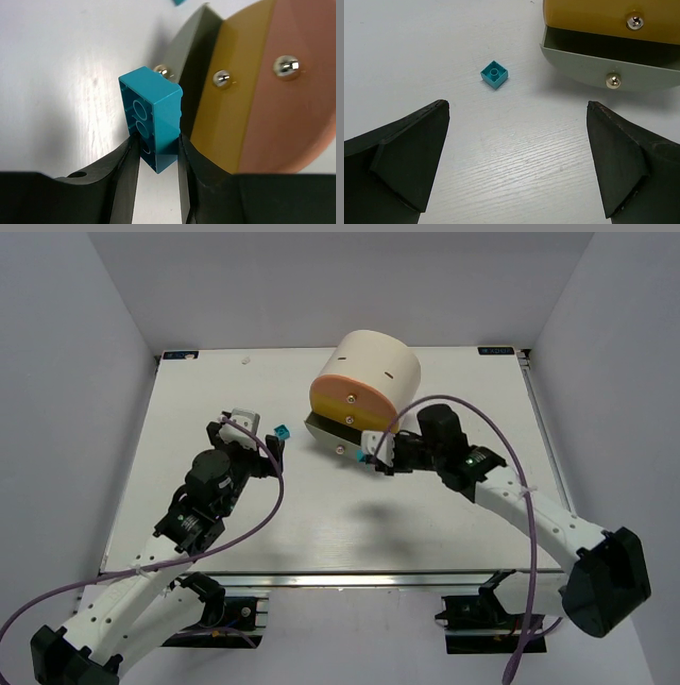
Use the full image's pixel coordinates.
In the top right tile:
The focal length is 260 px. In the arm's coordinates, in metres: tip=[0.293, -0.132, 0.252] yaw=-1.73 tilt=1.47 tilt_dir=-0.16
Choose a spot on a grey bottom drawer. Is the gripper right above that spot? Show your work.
Grey bottom drawer: pixel (616, 72)
Spot straight below the gripper: (518, 188)
Offset right in the picture ≈ 0.134 m
Offset up in the picture ≈ 0.140 m
Picture right, in the arm's axes = (cos(yaw), sin(yaw)) = (cos(-1.73), sin(-1.73)) = (-0.159, -0.987)
Picture up, in the arm's axes = (-sin(yaw), cos(yaw)) = (0.987, -0.159)
Move = offset right × picture right + offset up × picture up = 0.134 × (-0.159, -0.987) + 0.140 × (0.987, -0.159) = (0.117, -0.155) m
Goal = tip + move = (0.293, -0.132) + (0.117, -0.155) = (0.410, -0.287) m
Distance to move = √(0.117² + (-0.155)²) = 0.194 m
Lined up (within 0.02 m)? 0.194 ≥ 0.02, so no
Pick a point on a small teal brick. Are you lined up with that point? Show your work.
Small teal brick: pixel (493, 75)
Spot straight below the gripper: (518, 188)
Offset right in the picture ≈ -0.043 m
Offset up in the picture ≈ 0.163 m
Picture right, in the arm's axes = (cos(yaw), sin(yaw)) = (cos(-1.73), sin(-1.73)) = (-0.159, -0.987)
Picture up, in the arm's axes = (-sin(yaw), cos(yaw)) = (0.987, -0.159)
Move = offset right × picture right + offset up × picture up = -0.043 × (-0.159, -0.987) + 0.163 × (0.987, -0.159) = (0.168, 0.017) m
Goal = tip + move = (0.293, -0.132) + (0.168, 0.017) = (0.461, -0.115) m
Distance to move = √(0.168² + 0.017²) = 0.169 m
Lined up (within 0.02 m)? 0.169 ≥ 0.02, so no
